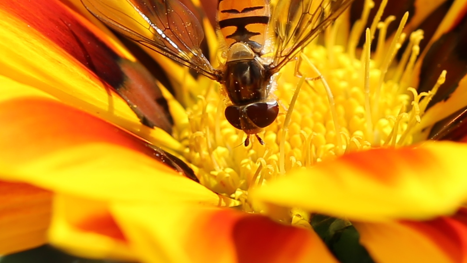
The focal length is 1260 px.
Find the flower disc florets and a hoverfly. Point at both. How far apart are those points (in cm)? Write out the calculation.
Flower disc florets: at (315, 109), depth ≈ 6.8 cm
Hoverfly: at (237, 23), depth ≈ 6.7 cm
Difference across the image ≈ 0.6 cm
Depth difference = 6.8 − 6.7 = 0.1 cm
Distance = √(difference across the image² + depth difference²) = √(0.6² + 0.1²) = 0.6 cm
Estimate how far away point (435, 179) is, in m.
0.046
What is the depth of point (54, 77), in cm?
5.7
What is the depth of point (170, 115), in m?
0.069
